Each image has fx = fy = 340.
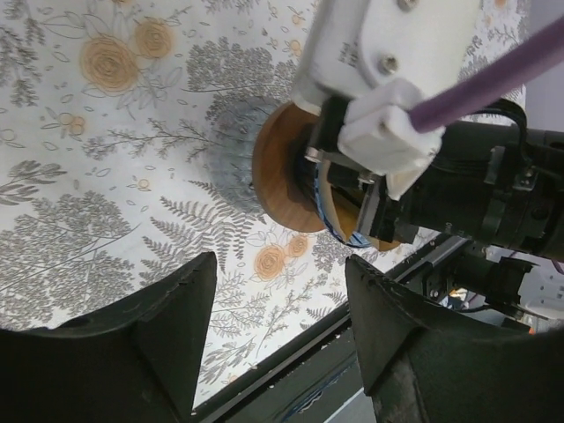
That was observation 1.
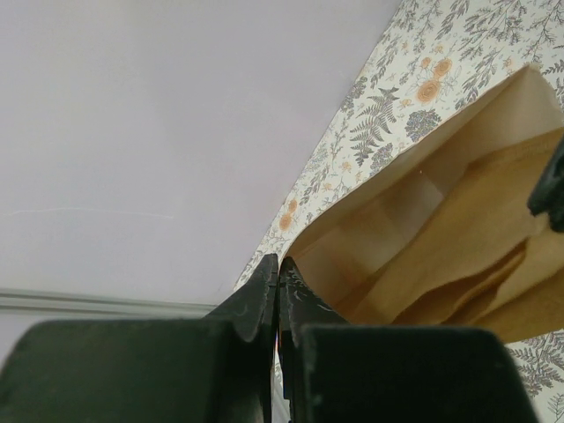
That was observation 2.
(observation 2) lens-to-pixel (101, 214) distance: 61.5 cm.
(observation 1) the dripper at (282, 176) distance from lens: 23.7 cm.
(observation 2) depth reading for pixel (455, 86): 53.7 cm.
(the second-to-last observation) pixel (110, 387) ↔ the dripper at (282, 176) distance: 18.8 cm.
